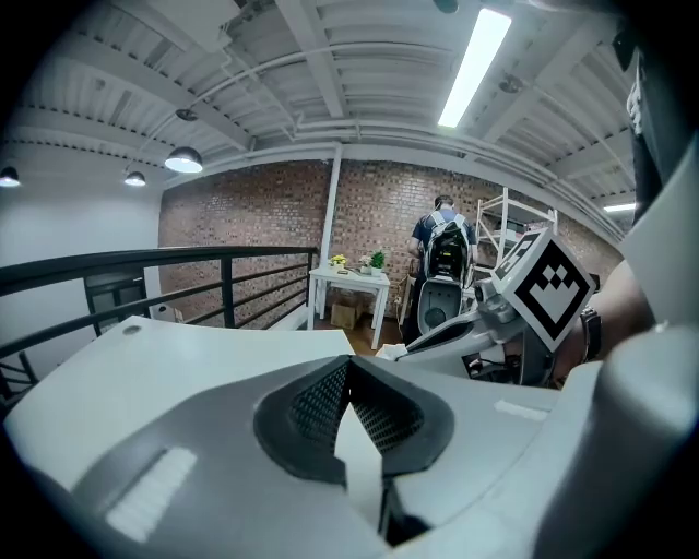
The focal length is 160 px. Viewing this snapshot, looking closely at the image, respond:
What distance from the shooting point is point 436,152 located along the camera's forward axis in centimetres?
201.3

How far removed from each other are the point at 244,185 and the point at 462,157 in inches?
149.77

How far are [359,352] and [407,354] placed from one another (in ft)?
5.566

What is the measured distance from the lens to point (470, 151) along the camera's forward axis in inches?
65.38

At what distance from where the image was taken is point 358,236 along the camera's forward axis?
93.82 inches

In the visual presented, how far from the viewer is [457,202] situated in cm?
208.7

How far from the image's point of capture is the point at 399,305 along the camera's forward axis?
244.4cm

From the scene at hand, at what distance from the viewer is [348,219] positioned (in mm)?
2366

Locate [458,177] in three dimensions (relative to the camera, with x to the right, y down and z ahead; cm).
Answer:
(162.9, -153.3, 202.9)

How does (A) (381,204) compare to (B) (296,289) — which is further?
(B) (296,289)

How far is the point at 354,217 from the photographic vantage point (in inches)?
92.57

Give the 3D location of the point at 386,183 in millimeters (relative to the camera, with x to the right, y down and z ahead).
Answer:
(513, -1382, 2209)

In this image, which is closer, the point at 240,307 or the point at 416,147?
the point at 416,147

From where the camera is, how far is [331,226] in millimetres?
2303

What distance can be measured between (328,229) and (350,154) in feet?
4.082

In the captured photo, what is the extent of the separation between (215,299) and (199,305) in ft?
2.124

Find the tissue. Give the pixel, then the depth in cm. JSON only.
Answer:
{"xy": [390, 354], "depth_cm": 17.3}
